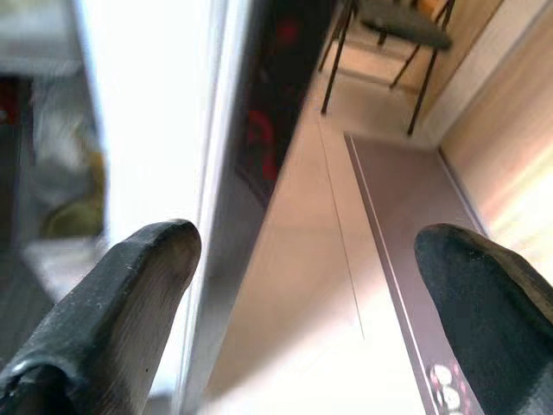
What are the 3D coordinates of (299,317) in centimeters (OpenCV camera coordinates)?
(5.7, 29.0, 90.0)

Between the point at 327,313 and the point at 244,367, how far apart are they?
0.26 m

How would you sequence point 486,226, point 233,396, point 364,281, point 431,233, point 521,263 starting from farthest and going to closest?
point 486,226 → point 364,281 → point 233,396 → point 431,233 → point 521,263

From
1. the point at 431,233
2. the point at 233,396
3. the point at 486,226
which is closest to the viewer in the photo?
the point at 431,233

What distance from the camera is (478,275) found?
74mm

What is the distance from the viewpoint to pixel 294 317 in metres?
0.90

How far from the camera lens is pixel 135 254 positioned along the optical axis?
0.07 m

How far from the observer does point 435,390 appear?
0.88 m

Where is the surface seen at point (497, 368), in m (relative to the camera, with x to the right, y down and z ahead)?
(0.043, 0.032, 0.068)

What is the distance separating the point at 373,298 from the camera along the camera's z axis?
3.272 feet

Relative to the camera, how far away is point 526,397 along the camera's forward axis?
6.3 centimetres

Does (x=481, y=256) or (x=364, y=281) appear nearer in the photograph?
(x=481, y=256)

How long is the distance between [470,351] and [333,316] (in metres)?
0.90

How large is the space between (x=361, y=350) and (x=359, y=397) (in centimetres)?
11.0

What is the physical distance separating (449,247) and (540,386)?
0.03 metres

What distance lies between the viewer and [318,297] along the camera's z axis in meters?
0.95

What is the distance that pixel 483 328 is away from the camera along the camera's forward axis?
0.07 meters

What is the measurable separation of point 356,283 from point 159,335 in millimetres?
992

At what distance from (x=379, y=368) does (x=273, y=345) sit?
28.0cm

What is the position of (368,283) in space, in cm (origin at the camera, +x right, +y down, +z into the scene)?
(26.9, 22.9, 102.6)

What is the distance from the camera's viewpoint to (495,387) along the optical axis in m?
0.07

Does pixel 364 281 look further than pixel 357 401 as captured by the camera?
Yes
